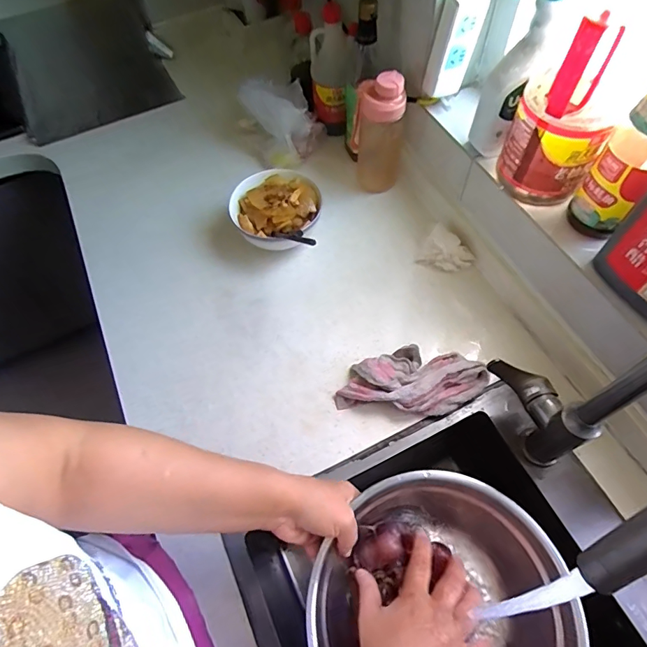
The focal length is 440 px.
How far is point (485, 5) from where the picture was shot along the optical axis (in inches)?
22.71

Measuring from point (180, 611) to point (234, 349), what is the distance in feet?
1.128

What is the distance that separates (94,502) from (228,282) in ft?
1.512

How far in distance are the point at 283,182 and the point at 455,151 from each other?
0.305 metres

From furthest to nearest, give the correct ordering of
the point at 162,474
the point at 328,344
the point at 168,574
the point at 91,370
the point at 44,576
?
the point at 91,370 > the point at 328,344 > the point at 168,574 > the point at 162,474 > the point at 44,576

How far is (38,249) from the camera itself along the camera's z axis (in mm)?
1122

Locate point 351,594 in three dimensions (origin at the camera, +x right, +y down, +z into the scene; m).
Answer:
(0.030, 0.294, 0.472)

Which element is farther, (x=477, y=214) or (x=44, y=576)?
(x=477, y=214)

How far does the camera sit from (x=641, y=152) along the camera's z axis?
50.1 cm

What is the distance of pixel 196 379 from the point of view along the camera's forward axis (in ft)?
2.117

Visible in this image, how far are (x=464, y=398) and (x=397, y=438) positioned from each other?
10.8cm

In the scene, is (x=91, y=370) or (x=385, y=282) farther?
(x=91, y=370)

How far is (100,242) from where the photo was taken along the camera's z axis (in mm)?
829

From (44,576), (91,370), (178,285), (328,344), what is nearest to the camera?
(44,576)

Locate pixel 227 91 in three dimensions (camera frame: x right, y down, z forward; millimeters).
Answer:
(-207, -502, 940)

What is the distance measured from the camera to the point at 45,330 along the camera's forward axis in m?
1.359

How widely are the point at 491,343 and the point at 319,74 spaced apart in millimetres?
585

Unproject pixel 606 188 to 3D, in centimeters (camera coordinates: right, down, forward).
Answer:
(32.2, -15.4, 49.5)

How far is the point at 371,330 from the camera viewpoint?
67.1 centimetres

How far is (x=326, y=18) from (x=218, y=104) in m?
0.336

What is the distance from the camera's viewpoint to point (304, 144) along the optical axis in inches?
31.67

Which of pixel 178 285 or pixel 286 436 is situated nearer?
pixel 286 436

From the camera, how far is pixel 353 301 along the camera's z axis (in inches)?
27.26
